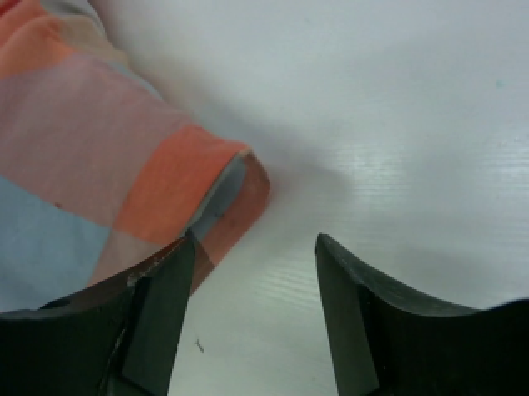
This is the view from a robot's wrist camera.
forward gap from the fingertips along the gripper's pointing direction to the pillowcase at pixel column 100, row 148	6.5 centimeters.
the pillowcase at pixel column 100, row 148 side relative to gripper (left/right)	Left.
